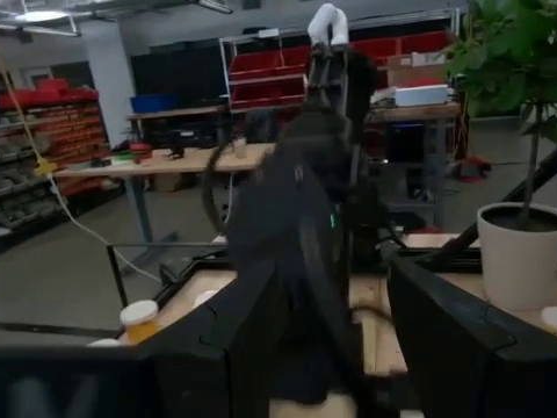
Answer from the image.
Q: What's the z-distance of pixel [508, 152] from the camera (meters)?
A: 4.46
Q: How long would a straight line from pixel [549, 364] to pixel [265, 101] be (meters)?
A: 5.16
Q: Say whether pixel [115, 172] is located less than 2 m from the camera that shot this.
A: No.
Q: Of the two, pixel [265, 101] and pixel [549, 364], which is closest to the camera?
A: pixel [549, 364]
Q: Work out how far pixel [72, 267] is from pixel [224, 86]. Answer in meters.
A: 3.08
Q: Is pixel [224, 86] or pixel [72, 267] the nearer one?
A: pixel [72, 267]
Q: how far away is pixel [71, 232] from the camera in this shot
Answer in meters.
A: 3.91
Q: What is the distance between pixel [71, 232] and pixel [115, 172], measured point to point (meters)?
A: 1.72
